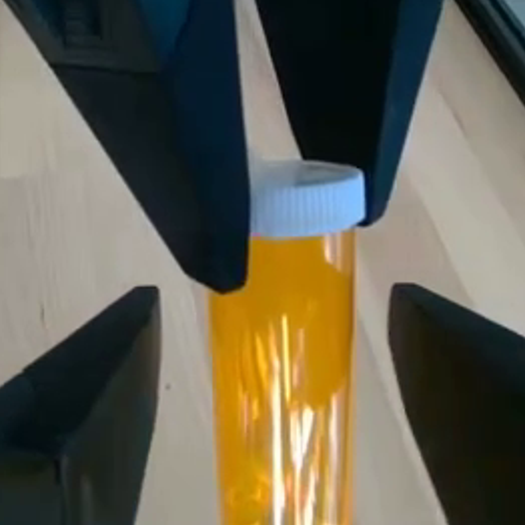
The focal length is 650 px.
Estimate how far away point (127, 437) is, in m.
0.080
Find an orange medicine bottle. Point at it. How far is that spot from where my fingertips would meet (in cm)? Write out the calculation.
Where the fingertips would meet: pixel (289, 311), depth ≈ 10.9 cm
Orange medicine bottle: pixel (283, 373), depth ≈ 9.6 cm
Ahead = object depth - fingertip depth = 9.6 - 10.9 = -1.3 cm
Right of the fingertips ≈ -0.2 cm
Down from the fingertips ≈ 0.7 cm
Total distance = √(ahead² + right² + down²) = √((-1.3)² + (-0.2)² + 0.7²) = 1.5 cm
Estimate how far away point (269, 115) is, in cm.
40.6
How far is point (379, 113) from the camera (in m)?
0.099
